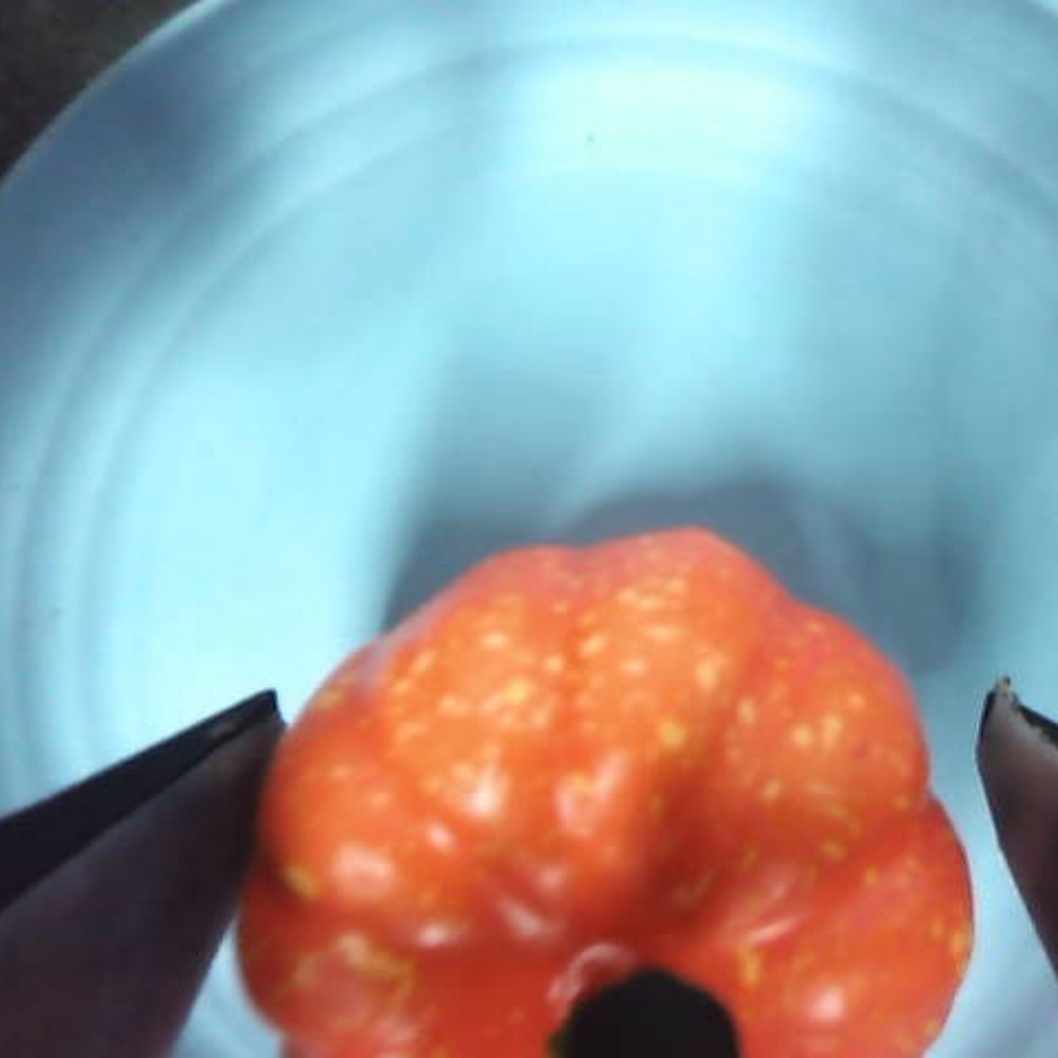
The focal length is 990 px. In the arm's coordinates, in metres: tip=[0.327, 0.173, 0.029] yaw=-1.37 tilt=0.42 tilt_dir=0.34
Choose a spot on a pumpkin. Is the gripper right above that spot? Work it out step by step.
Pumpkin: at (609, 818)
Where the gripper would land: (636, 718)
Error right in the picture ~ -0.001 m
Error up in the picture ~ -0.003 m
Picture right, in the arm's axes = (cos(yaw), sin(yaw)) = (cos(-1.37), sin(-1.37)) = (0.199, -0.980)
Picture up, in the arm's axes = (-sin(yaw), cos(yaw)) = (0.980, 0.199)
Move = error right * picture right + error up * picture up = -0.001 * (0.199, -0.980) + (-0.003) * (0.980, 0.199) = (-0.003, 0.000) m
Goal = tip + move = (0.327, 0.173) + (-0.003, 0.000) = (0.324, 0.173) m
Distance to move = sqrt((-0.003)**2 + 0.000**2) = 0.003 m
Lined up (within 0.02 m)? 0.003 < 0.02, so yes
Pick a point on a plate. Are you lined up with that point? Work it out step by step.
Plate: at (578, 289)
Where the gripper would land: (636, 718)
Error right in the picture ~ -0.011 m
Error up in the picture ~ 0.062 m
Picture right, in the arm's axes = (cos(yaw), sin(yaw)) = (cos(-1.37), sin(-1.37)) = (0.199, -0.980)
Picture up, in the arm's axes = (-sin(yaw), cos(yaw)) = (0.980, 0.199)
Move = error right * picture right + error up * picture up = -0.011 * (0.199, -0.980) + 0.062 * (0.980, 0.199) = (0.059, 0.023) m
Goal = tip + move = (0.327, 0.173) + (0.059, 0.023) = (0.386, 0.196) m
Distance to move = sqrt(0.059**2 + 0.023**2) = 0.063 m
Lined up (within 0.02 m)? 0.063 >= 0.02, so no
